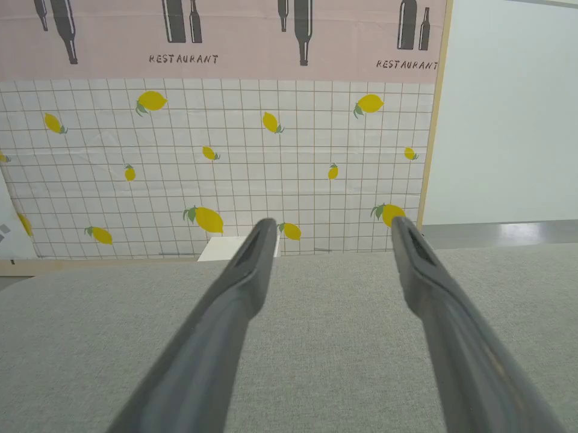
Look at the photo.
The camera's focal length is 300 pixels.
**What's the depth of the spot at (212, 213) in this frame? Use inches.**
38.6 in

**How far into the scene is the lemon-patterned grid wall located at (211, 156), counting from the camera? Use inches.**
35.5 in

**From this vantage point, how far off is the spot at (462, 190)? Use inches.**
43.0 in

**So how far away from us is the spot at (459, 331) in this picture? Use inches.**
3.0 in

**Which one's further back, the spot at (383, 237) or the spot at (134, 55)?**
The spot at (383, 237)

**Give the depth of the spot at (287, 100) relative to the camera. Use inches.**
32.5 in

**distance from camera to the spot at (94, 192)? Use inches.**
38.0 in

